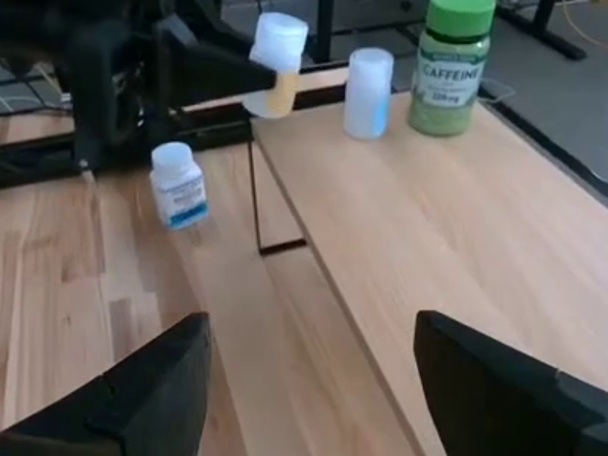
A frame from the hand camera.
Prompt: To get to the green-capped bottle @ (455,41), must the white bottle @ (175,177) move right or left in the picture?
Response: right

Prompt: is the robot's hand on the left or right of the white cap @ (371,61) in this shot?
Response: left

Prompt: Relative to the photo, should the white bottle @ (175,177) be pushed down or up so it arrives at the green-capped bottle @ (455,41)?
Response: up

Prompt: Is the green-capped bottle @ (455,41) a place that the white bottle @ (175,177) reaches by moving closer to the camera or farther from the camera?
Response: closer

